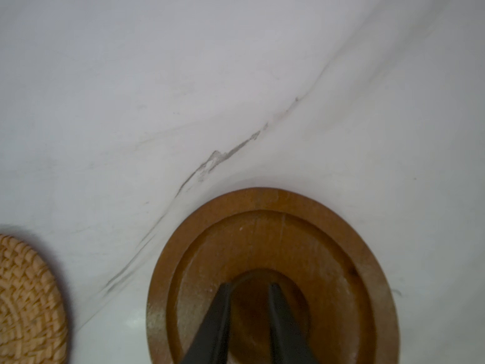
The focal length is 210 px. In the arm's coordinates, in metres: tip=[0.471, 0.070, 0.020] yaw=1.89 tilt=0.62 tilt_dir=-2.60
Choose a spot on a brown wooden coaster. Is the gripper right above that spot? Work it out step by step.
Brown wooden coaster: pixel (273, 240)
Where the gripper would land: (249, 299)
Offset right in the picture ~ 0.010 m
Offset up in the picture ~ 0.025 m
Picture right, in the arm's axes = (cos(yaw), sin(yaw)) = (cos(1.89), sin(1.89)) = (-0.314, 0.949)
Picture up, in the arm's axes = (-sin(yaw), cos(yaw)) = (-0.949, -0.314)
Move = offset right * picture right + offset up * picture up = 0.010 * (-0.314, 0.949) + 0.025 * (-0.949, -0.314) = (-0.027, 0.002) m
Target = tip + move = (0.471, 0.070) + (-0.027, 0.002) = (0.444, 0.072) m
Length of the move = sqrt((-0.027)**2 + 0.002**2) = 0.027 m
Lined up (within 0.02 m)? 0.027 >= 0.02, so no
